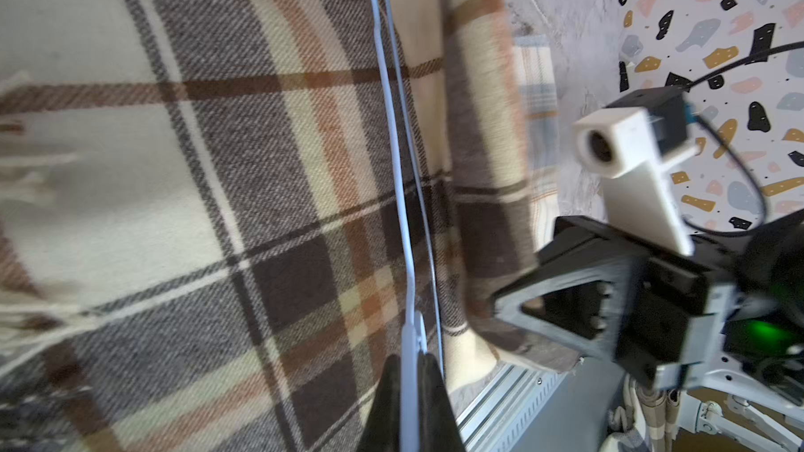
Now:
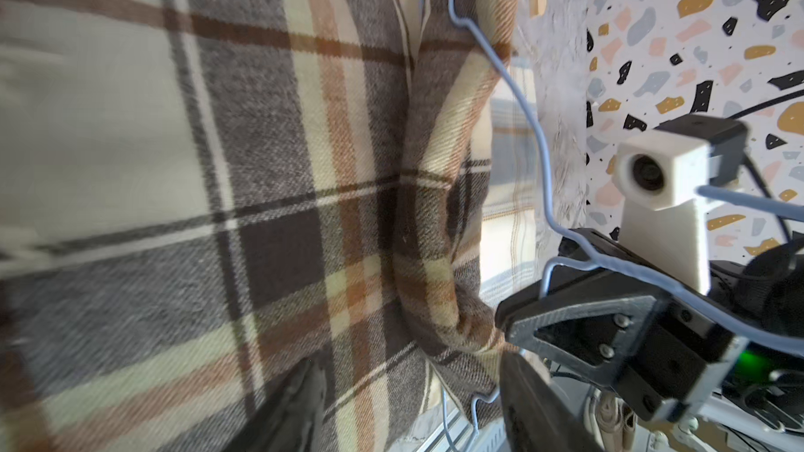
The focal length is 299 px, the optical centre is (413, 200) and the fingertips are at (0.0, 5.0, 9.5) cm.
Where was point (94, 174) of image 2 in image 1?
[120, 245]
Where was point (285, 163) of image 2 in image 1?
[287, 200]
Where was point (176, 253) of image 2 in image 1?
[199, 297]
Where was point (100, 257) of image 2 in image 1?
[137, 310]
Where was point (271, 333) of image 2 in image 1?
[292, 352]
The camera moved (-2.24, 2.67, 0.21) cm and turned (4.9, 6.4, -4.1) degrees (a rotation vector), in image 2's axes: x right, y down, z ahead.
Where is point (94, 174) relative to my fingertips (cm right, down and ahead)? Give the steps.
Same point in image 1: (120, 245)
Lens distortion: small
Corrected for the turn = (120, 245) rotated by (-4.9, -6.4, 4.1) degrees = (37, 254)
Shift in y = 254 - 174 = 80 px
Pixels from centre = 254 - 200 = 54 px
Depth = (focal length * move down - pixels from centre * move ahead) / shift = (299 * 2.67 - 54 * 0.21) / 80 = (798.33 - 11.34) / 80 = 786.99 / 80 = 9.8 cm
Right of the camera = (x - centre x) * depth / focal length = (94 - 413) * 9.8 / 299 = -10.5 cm
Down from the camera = (y - centre y) * depth / focal length = (174 - 200) * 9.8 / 299 = -0.9 cm
From the fingertips = (right, down, depth) - fingertips = (-10.5, -0.9, 9.8) - (0.0, 5.0, 9.5) = (-10.5, -5.9, 0.3) cm
Between the fingers? no
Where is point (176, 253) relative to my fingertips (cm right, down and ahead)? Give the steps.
Same point in image 1: (199, 297)
Lens distortion: small
Corrected for the turn = (199, 297) rotated by (-4.9, -6.4, 4.1) degrees = (127, 318)
Shift in y = 318 - 253 = 65 px
Pixels from centre = 318 - 200 = 118 px
Depth = (focal length * move down - pixels from centre * move ahead) / shift = (299 * 2.67 - 118 * 0.21) / 65 = (798.33 - 24.78) / 65 = 773.55 / 65 = 11.9 cm
Right of the camera = (x - centre x) * depth / focal length = (176 - 413) * 11.9 / 299 = -9.4 cm
Down from the camera = (y - centre y) * depth / focal length = (253 - 200) * 11.9 / 299 = 2.1 cm
From the fingertips = (right, down, depth) - fingertips = (-9.4, 2.1, 11.9) - (0.0, 5.0, 9.5) = (-9.4, -2.9, 2.4) cm
Between the fingers? no
